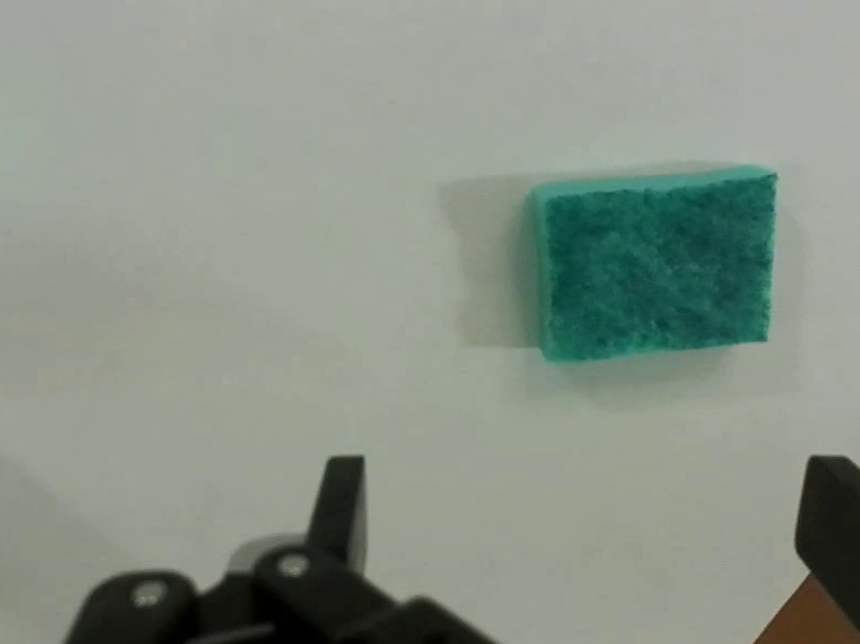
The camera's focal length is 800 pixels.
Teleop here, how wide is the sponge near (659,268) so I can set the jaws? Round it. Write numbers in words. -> three inches
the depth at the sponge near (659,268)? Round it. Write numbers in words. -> eleven inches
